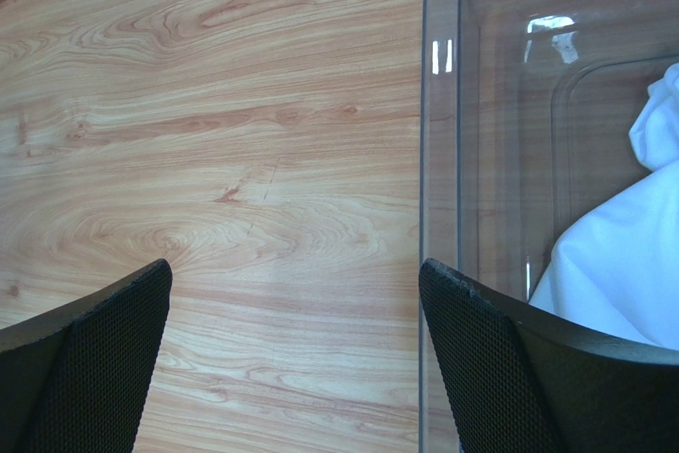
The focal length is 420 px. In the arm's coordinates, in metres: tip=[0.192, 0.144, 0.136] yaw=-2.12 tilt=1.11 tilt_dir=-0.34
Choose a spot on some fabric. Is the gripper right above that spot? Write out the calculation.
Fabric: pixel (629, 279)
Spot straight below the gripper: (380, 280)
Gap right in the picture ≈ 0.125 m
Gap up in the picture ≈ -0.005 m
Picture right, in the arm's axes = (cos(yaw), sin(yaw)) = (cos(-2.12), sin(-2.12)) = (-0.522, -0.853)
Picture up, in the arm's axes = (-sin(yaw), cos(yaw)) = (0.853, -0.522)
Move = gap right · picture right + gap up · picture up = 0.125 · (-0.522, -0.853) + (-0.005) · (0.853, -0.522) = (-0.070, -0.104) m
New position = tip + move = (0.192, 0.144) + (-0.070, -0.104) = (0.122, 0.040) m
Length of the move = √((-0.070)² + (-0.104)²) = 0.125 m
Lined up (within 0.02 m)? 0.125 ≥ 0.02, so no
